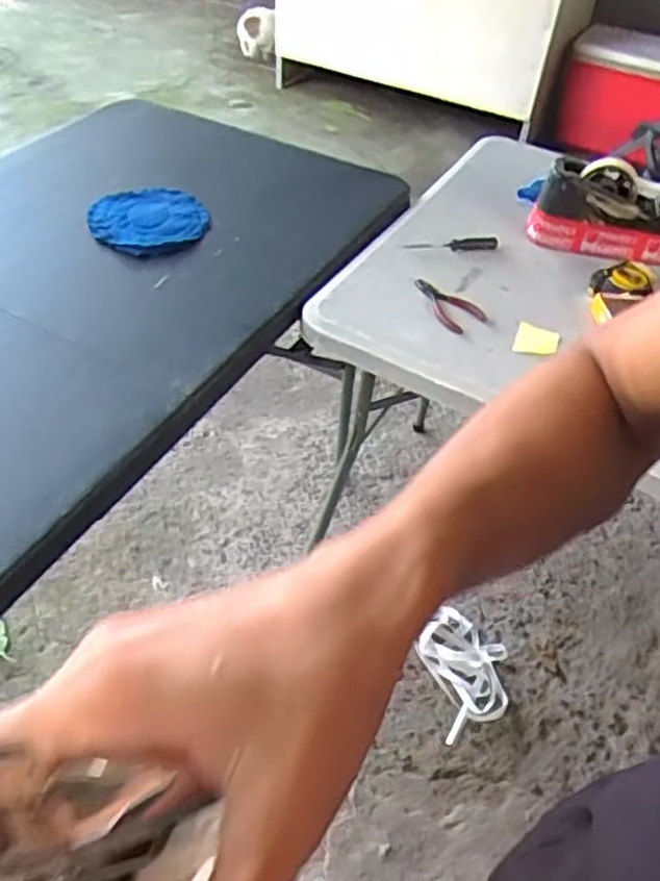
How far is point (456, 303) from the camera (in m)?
0.910
